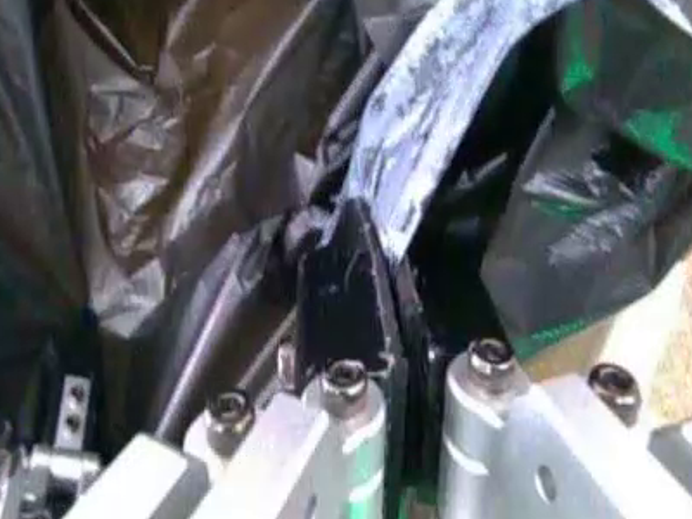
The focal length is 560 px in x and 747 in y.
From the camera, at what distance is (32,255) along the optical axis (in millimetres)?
229

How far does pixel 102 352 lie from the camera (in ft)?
0.798

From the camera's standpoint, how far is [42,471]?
190mm

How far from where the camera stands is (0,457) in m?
0.195

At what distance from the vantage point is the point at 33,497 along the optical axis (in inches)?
7.22

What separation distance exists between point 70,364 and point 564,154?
0.663 feet

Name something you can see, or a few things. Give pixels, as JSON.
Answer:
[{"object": "bag", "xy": [158, 101]}]

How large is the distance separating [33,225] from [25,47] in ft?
0.183

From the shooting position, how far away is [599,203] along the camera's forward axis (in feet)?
0.426

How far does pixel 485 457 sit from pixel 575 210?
0.059 m

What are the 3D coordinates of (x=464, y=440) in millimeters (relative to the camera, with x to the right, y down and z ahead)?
(19, 22, 92)

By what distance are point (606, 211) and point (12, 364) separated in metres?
0.212

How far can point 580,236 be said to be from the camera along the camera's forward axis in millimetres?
132

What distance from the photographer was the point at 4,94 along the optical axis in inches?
8.52

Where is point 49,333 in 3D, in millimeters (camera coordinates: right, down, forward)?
(-125, 23, 229)
